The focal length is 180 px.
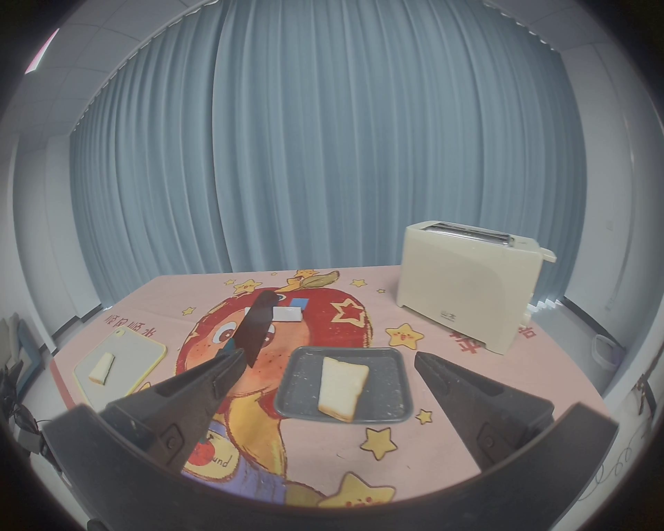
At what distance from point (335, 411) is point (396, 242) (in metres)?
0.978

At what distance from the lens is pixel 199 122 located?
2.468ft

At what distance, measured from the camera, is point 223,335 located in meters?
0.297

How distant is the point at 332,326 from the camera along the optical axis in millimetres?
314

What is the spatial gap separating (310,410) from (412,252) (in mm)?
276

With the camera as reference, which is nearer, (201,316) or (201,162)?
(201,316)

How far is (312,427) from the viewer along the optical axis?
0.507 feet

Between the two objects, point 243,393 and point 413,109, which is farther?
point 413,109

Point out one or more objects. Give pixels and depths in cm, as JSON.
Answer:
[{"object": "cream toaster", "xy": [470, 279], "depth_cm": 21.9}, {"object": "small dark tray", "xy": [395, 403], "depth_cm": 16.7}]

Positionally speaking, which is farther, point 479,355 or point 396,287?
point 396,287

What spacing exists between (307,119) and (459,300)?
1045 mm

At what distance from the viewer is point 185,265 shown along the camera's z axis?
1.148 m

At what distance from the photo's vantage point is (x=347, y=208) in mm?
955

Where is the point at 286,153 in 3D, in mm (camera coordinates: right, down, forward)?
(-241, -604, 853)

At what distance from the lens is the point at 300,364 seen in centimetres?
23.2

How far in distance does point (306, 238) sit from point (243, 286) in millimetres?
609

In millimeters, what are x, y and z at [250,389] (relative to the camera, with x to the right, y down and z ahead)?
(-108, 163, 198)

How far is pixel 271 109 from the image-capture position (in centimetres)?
76.8
